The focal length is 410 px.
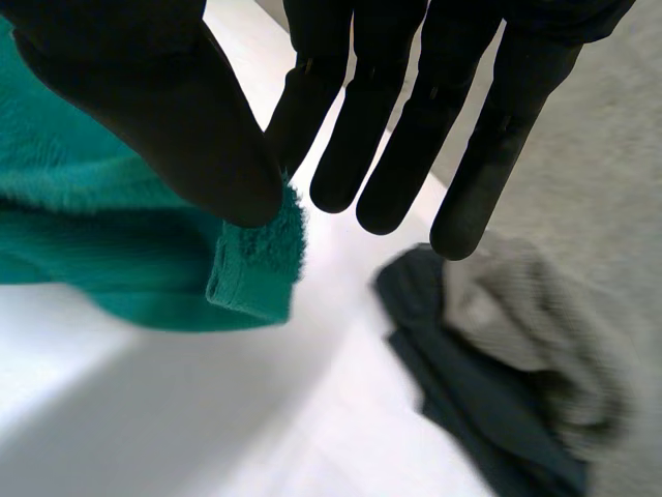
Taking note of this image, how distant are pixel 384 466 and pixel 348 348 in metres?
0.086

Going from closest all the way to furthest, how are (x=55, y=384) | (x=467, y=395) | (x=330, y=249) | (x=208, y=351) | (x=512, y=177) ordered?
(x=55, y=384), (x=208, y=351), (x=467, y=395), (x=330, y=249), (x=512, y=177)

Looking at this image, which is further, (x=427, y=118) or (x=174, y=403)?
(x=174, y=403)

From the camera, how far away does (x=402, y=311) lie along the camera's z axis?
34.1cm

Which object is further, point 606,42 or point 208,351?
point 606,42

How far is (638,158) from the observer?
0.572 m

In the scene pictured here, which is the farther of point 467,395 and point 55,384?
point 467,395

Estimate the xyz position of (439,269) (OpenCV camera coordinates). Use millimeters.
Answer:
(98, 22, 359)

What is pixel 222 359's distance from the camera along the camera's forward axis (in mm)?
253

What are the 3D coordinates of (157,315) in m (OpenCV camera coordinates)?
(-0.098, 0.040, 0.234)

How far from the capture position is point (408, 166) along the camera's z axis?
130mm

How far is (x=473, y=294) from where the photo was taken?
1.039 ft

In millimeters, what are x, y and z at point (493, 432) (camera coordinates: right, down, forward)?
(126, 141, 306)

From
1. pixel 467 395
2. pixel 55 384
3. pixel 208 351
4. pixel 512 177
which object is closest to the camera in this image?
pixel 55 384

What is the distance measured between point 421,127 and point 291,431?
0.202 metres

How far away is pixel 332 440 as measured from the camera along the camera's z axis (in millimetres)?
264

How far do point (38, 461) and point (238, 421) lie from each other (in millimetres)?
95

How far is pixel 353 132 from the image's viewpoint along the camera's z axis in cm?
13.3

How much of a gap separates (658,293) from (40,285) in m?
0.785

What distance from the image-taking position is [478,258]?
42.3cm

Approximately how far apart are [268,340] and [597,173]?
57.1 centimetres

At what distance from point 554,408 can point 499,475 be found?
2.77 inches

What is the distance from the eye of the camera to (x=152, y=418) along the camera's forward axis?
0.209 m
